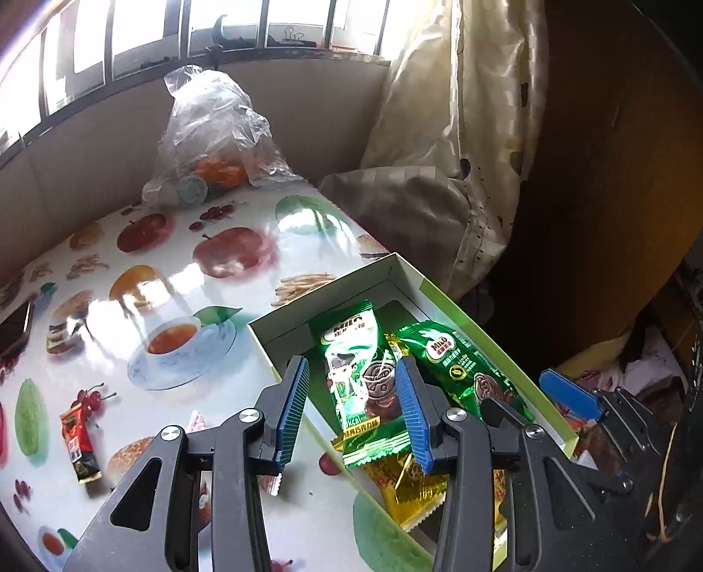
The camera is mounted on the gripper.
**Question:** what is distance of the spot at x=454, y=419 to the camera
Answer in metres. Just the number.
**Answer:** 0.074

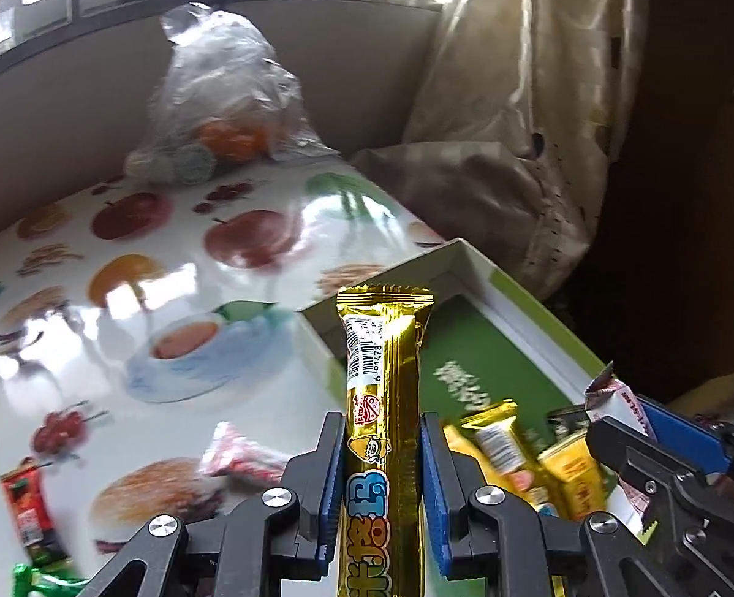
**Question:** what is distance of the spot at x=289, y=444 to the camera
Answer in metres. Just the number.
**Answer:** 0.200

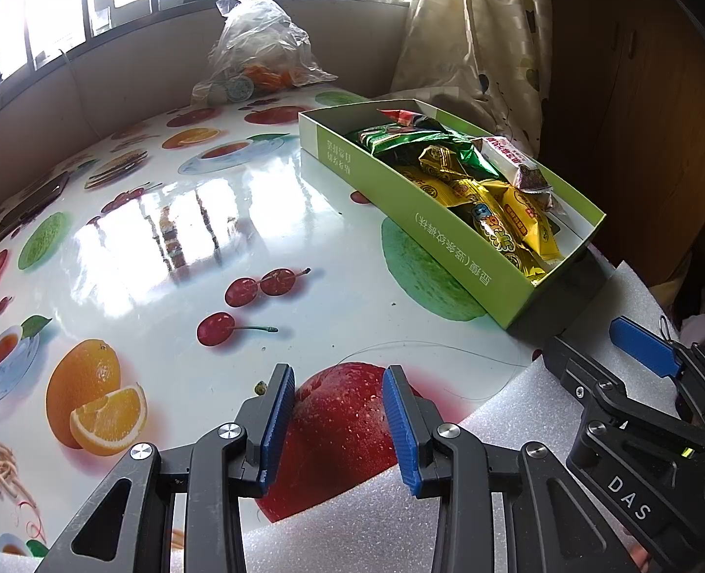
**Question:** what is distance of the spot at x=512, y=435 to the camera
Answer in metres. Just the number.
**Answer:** 0.106

